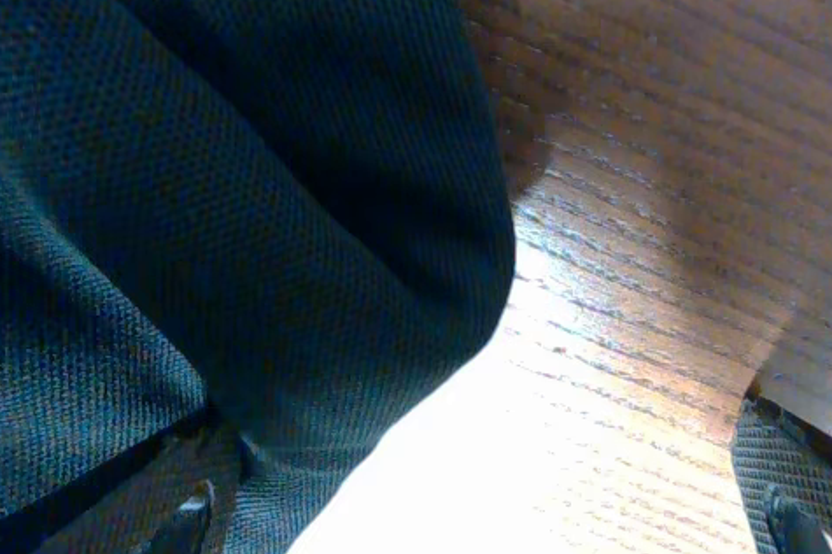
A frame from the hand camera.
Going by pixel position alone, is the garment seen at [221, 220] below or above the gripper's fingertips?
In the 2D image, the garment seen at [221, 220] is above the gripper's fingertips.
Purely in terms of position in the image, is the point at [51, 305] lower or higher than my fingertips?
In the image, the point at [51, 305] appears higher than the fingertips.
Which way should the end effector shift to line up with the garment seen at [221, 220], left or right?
Left, that's it.
